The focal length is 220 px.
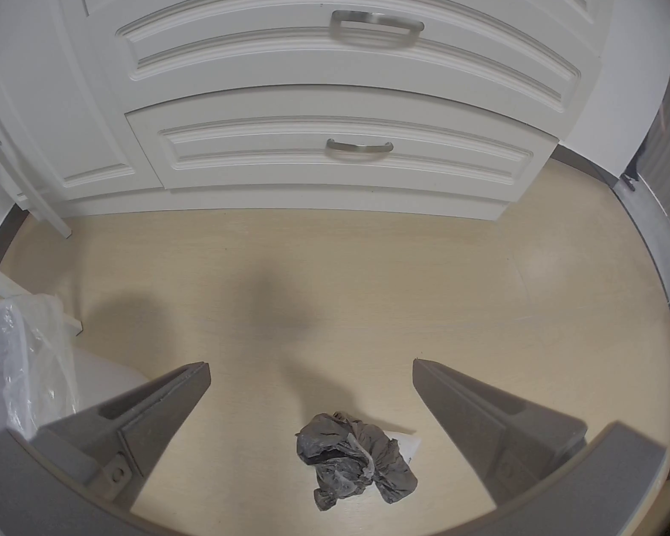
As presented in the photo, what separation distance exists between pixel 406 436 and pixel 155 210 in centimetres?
70.3

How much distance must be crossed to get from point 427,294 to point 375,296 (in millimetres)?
99

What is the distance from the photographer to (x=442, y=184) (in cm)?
40.4

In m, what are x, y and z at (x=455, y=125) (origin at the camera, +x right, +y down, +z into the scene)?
(0.199, -0.222, 0.294)

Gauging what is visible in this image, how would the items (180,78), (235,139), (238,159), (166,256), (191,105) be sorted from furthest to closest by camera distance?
(166,256) > (238,159) > (235,139) > (191,105) > (180,78)

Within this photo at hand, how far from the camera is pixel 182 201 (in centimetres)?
42.3

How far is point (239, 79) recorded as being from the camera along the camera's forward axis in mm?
220

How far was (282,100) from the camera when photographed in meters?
0.259

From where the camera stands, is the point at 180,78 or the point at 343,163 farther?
the point at 343,163

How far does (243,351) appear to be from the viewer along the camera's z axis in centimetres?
31.8

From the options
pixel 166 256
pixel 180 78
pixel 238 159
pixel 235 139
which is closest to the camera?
pixel 180 78

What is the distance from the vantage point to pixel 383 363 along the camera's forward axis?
0.329 meters

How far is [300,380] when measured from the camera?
306mm

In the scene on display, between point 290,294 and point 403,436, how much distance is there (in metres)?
0.284

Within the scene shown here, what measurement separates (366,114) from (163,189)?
1.456ft

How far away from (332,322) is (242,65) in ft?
1.306

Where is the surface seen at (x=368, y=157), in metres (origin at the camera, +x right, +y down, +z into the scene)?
(0.061, -0.188, 0.353)

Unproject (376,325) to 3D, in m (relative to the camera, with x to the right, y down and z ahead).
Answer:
(0.069, 0.095, 0.359)

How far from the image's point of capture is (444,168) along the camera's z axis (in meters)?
0.373

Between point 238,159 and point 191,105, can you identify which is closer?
point 191,105

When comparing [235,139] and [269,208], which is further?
[269,208]

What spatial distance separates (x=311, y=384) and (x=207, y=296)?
0.770 ft

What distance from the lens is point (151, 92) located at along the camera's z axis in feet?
0.658
